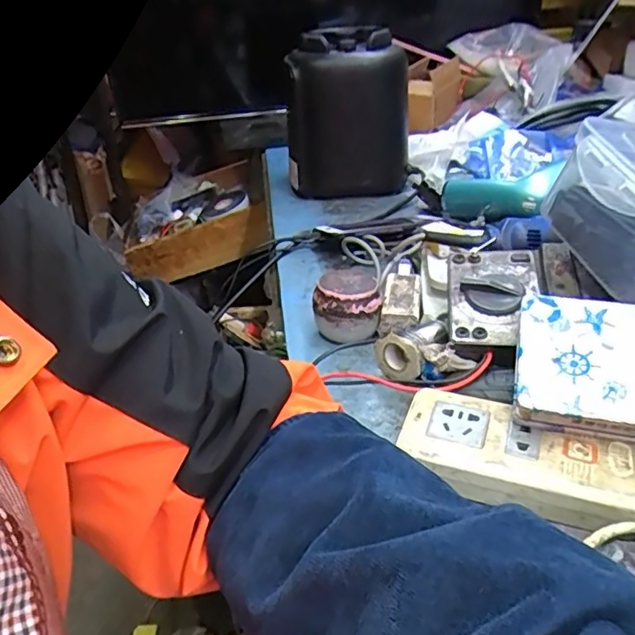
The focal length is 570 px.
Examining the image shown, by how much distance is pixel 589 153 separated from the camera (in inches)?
15.30

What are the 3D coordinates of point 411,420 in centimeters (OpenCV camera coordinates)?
(6.5, 7.2, 39.7)

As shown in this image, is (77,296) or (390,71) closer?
(77,296)

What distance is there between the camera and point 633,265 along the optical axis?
1.293 feet

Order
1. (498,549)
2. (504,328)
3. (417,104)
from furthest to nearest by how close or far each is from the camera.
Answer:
(417,104), (504,328), (498,549)

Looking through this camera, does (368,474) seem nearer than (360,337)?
Yes

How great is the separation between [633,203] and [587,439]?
0.515 feet

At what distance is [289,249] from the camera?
71.3 centimetres

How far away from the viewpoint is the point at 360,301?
0.51 metres

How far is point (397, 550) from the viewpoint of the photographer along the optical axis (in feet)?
0.69

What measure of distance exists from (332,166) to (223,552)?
62.5 centimetres

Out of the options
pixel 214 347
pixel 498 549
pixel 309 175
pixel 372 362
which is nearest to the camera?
pixel 498 549

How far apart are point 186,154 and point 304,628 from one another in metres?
1.78

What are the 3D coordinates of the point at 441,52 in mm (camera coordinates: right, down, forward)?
(220, -469, 1013)

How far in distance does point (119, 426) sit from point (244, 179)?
1.13 meters

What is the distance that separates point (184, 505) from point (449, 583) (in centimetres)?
14.8

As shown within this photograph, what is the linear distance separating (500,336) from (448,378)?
2.07 inches

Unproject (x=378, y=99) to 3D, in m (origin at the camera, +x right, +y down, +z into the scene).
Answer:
(0.085, -0.303, 0.796)

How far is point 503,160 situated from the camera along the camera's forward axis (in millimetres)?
755

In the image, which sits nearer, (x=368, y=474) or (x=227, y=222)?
(x=368, y=474)

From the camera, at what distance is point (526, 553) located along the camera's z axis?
0.20 meters

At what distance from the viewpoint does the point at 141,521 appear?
11.50 inches

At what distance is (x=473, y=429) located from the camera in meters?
0.38
